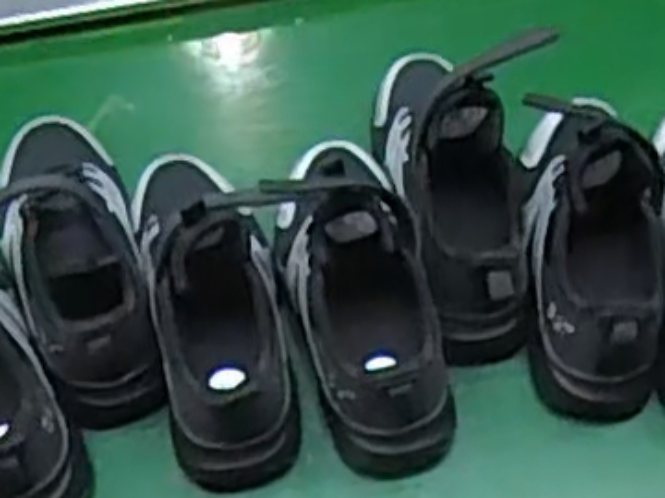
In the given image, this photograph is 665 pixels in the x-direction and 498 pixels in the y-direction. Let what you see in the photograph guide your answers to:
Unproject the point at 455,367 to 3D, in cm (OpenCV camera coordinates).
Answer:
(7.4, 7.2, 70.6)

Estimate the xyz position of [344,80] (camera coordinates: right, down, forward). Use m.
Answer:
(0.009, -0.128, 0.897)

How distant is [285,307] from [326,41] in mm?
262

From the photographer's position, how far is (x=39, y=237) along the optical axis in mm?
680

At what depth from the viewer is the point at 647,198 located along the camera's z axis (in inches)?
26.14

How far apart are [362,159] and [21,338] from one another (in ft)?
0.76

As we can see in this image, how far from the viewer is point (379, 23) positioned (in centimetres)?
89.2

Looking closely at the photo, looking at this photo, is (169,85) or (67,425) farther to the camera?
(169,85)

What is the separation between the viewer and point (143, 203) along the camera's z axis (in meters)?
0.73

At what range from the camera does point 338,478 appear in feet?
2.20

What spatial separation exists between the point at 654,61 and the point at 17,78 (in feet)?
1.54

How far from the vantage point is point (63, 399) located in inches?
26.70

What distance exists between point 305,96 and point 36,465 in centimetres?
37.8

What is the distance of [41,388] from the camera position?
0.65m

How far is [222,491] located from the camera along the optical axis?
66.9cm

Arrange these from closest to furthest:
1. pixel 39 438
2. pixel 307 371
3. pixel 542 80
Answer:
pixel 39 438 < pixel 307 371 < pixel 542 80

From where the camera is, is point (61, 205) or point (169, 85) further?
point (169, 85)

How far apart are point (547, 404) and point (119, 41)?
41.4 cm

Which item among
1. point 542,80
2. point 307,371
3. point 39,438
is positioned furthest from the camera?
point 542,80

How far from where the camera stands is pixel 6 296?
0.69 meters

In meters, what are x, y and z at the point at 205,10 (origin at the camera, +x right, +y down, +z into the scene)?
(-0.094, -0.177, 0.879)

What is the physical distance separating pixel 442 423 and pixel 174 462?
0.513ft

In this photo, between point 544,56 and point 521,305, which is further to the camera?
point 544,56
